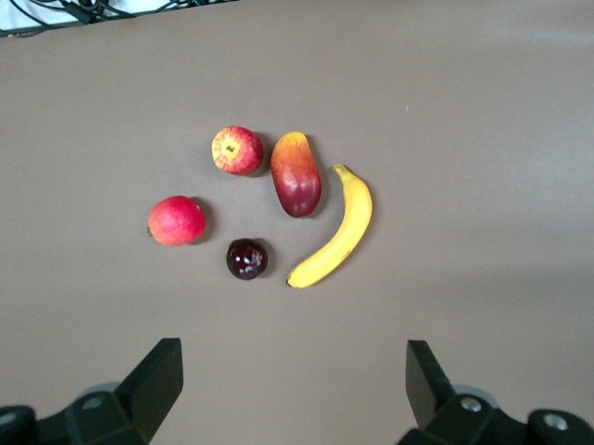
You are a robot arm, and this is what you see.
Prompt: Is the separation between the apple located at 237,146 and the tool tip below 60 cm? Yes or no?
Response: Yes

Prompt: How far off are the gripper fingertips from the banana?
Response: 36.7 cm

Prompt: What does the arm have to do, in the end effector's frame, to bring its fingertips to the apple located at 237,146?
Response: 10.1 cm to the left / 12.5 cm up / 37.2 cm forward

